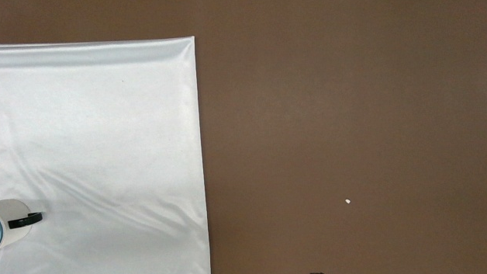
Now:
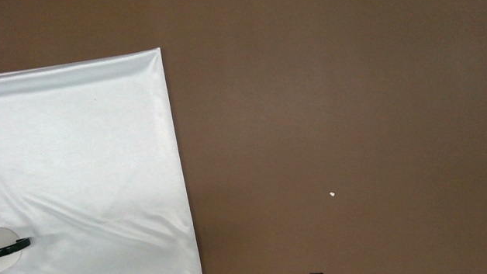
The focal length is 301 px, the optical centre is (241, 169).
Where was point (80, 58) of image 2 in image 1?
[112, 38]
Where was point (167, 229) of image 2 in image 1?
[181, 218]
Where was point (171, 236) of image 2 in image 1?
[184, 226]
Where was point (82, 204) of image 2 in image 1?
[98, 185]
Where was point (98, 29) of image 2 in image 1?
[133, 11]
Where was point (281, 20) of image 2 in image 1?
[318, 23]
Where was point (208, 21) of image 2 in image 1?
[245, 15]
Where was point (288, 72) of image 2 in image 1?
[318, 75]
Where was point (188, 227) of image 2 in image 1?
[201, 219]
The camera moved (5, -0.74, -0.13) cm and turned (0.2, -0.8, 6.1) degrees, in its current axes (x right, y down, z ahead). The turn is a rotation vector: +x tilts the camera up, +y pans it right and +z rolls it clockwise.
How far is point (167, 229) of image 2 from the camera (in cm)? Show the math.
Match in image 1: (181, 218)
Lens distortion: small
Without the rotation = (181, 218) rotated by (-0.2, 0.8, -6.1) degrees = (191, 225)
Disparity in x = 191 − 167 = 24 px
Pixels from centre = 191 − 241 = -50 px
Depth = (focal length × move right − pixels from centre × move ahead) / disparity = (301 × 5 − (-50) × (-0.13)) / 24 = (1505 − 6.5) / 24 = 1498.5 / 24 = 62.4 cm
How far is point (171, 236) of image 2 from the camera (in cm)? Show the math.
Match in image 1: (184, 226)
Lens distortion: small
Without the rotation = (184, 226) rotated by (-0.2, 0.8, -6.1) degrees = (195, 232)
Disparity in x = 195 − 171 = 24 px
Pixels from centre = 195 − 241 = -46 px
Depth = (focal length × move right − pixels from centre × move ahead) / disparity = (301 × 5 − (-46) × (-0.13)) / 24 = (1505 − 5.98) / 24 = 1499.02 / 24 = 62.5 cm
